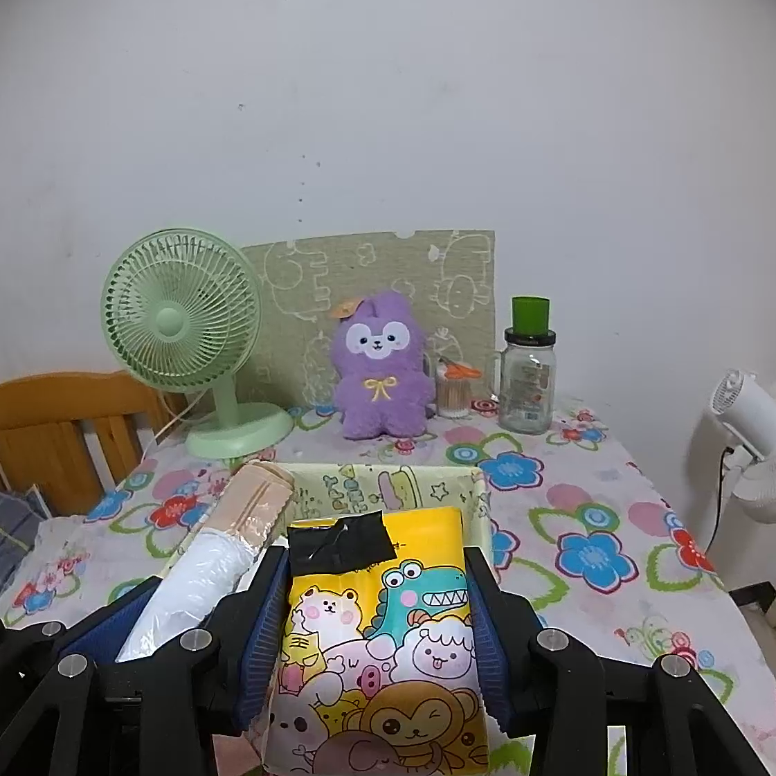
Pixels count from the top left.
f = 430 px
<question>Is the purple plush toy too wide for a 6 centimetres grip? Write 1 for yes and 0 for no.</question>
<answer>1</answer>
<question>which way does the yellow cartoon tissue pack need to move to get to the green desk fan? left or right?</question>
<answer>Left.</answer>
<question>In the camera view, which way is the green desk fan from the purple plush toy: left or right?</question>
<answer>Left.</answer>
<question>In comparison to the yellow cartoon tissue pack, how is the green desk fan placed relative to the camera: closer or farther?</question>
<answer>Farther.</answer>
